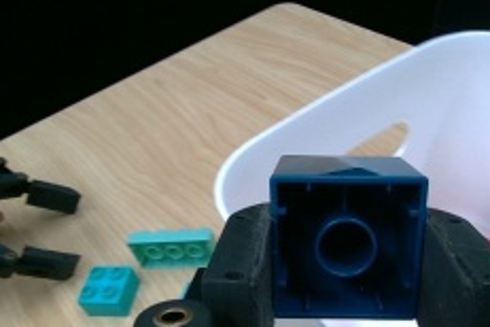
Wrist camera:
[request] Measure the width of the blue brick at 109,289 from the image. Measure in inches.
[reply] About 1.5 inches
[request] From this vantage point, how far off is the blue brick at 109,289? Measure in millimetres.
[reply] About 323 millimetres
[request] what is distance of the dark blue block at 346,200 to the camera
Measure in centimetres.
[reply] About 10.6 centimetres
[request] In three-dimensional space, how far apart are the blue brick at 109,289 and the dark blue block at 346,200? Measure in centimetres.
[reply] About 26.7 centimetres
